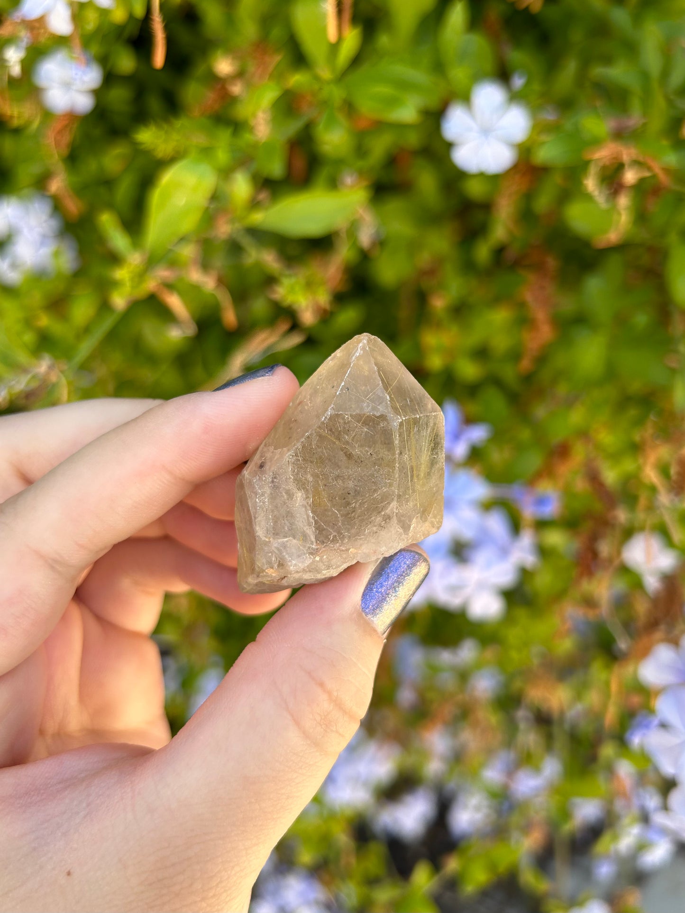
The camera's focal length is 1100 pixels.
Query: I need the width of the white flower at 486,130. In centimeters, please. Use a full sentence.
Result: A grasp on the white flower at 486,130 requires a jaw opening of about 2.6 centimeters.
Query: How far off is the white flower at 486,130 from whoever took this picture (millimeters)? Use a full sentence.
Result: From the lens, the white flower at 486,130 is about 305 millimeters away.
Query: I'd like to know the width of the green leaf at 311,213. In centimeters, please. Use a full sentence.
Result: The width of the green leaf at 311,213 is 1.3 centimeters.
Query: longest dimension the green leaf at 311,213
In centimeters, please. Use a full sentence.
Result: The object referred to as the green leaf at 311,213 is roughly 3.3 centimeters long.
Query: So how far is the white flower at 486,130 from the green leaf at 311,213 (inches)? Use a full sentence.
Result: The actual distance between the white flower at 486,130 and the green leaf at 311,213 is close to 2.1 inches.
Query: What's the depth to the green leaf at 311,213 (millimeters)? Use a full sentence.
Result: The green leaf at 311,213 has a depth from the camera of 311 millimeters.
